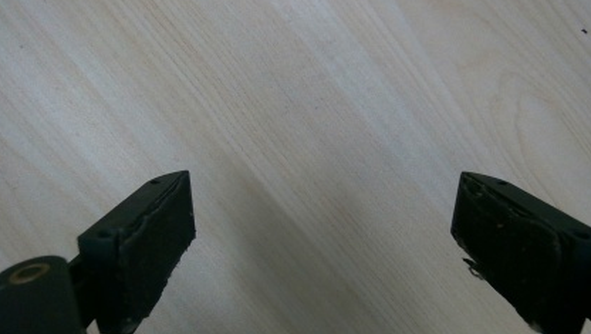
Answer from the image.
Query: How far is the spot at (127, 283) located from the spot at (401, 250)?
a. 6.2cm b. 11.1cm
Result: b. 11.1cm
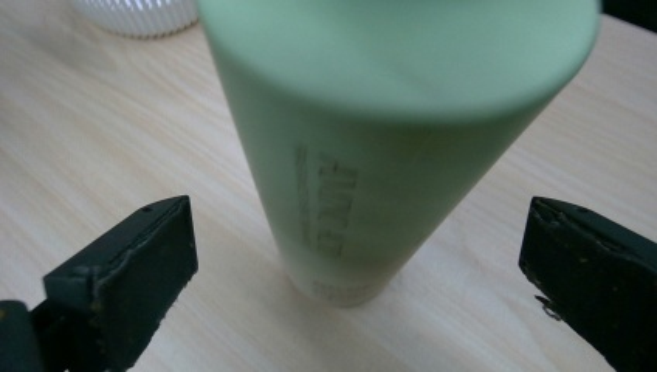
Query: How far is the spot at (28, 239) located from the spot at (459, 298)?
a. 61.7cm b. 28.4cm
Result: b. 28.4cm
